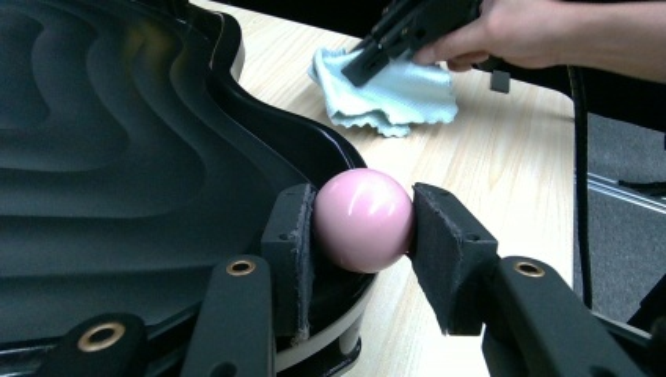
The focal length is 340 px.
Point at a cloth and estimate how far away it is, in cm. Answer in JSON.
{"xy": [406, 96], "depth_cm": 32.3}
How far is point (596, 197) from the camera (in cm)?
117.1
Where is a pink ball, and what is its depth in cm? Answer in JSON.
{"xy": [363, 212], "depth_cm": 9.5}
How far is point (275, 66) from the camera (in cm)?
41.2
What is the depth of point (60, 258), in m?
0.125
